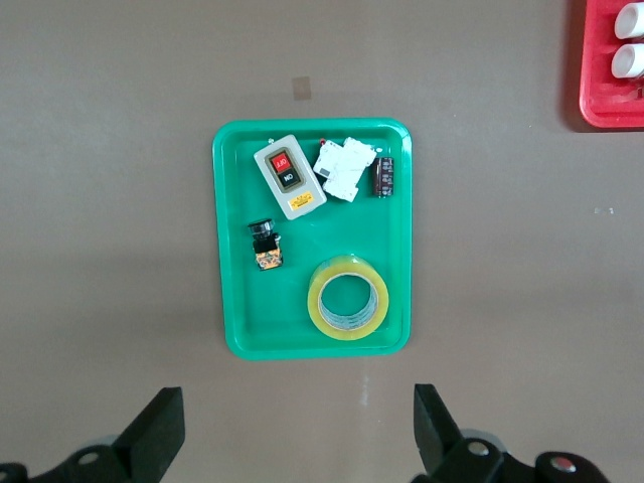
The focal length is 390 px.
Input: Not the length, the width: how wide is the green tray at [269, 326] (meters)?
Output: Something like 0.26 meters.
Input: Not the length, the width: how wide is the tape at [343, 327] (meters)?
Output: Something like 0.11 meters.
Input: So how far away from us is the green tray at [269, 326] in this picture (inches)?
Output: Its depth is about 23 inches.
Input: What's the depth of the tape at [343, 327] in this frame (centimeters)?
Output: The tape at [343, 327] sits about 54 centimeters away.
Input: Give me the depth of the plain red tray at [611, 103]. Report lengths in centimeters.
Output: The depth is 54 centimeters.
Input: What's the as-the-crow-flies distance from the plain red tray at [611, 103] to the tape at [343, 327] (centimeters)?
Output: Roughly 49 centimeters in a straight line.
